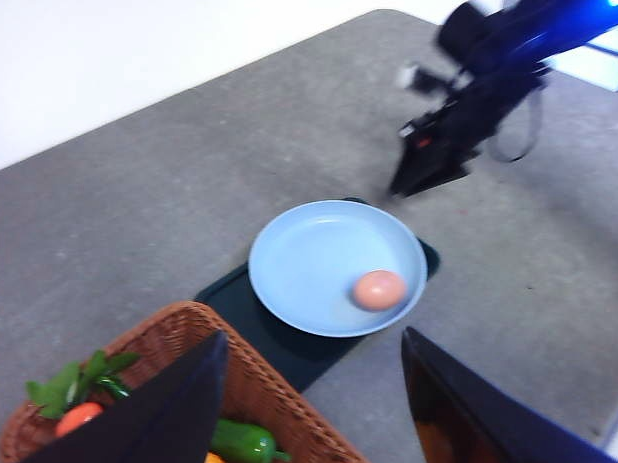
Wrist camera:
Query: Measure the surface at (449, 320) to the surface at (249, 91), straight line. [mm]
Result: 565mm.
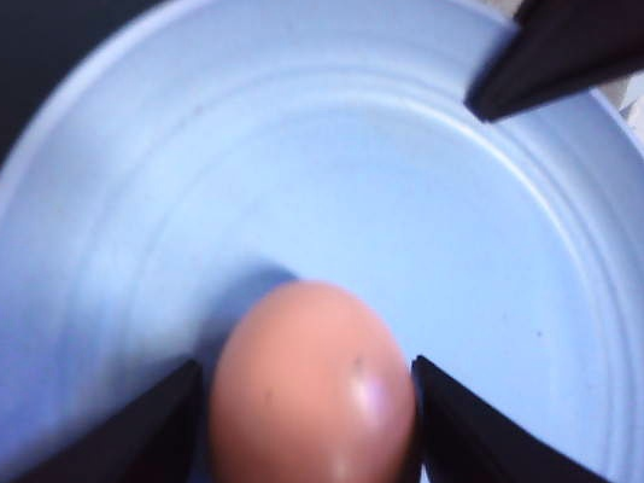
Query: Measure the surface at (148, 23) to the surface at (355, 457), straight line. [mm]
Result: 98mm.
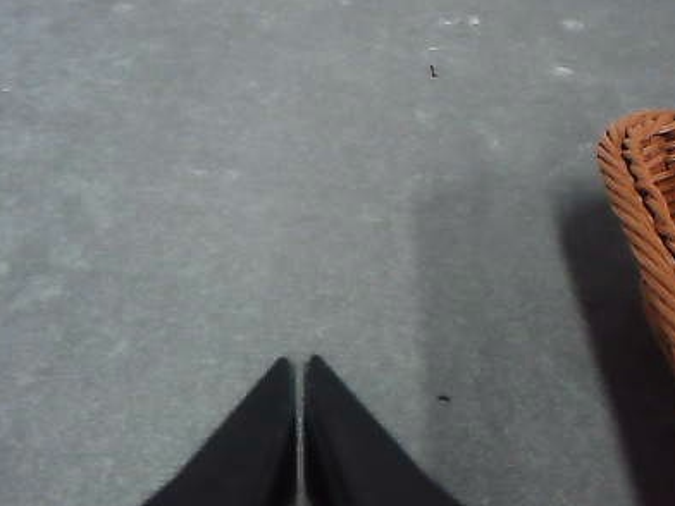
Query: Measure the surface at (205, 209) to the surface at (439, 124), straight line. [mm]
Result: 143mm.
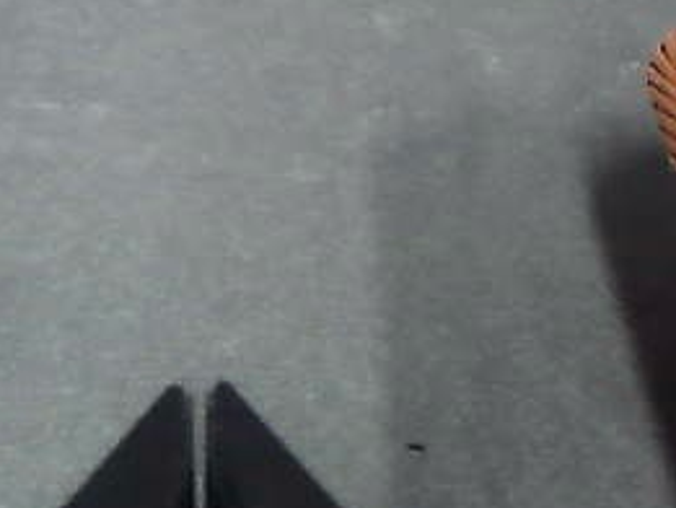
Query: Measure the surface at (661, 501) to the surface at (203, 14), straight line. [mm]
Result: 235mm.
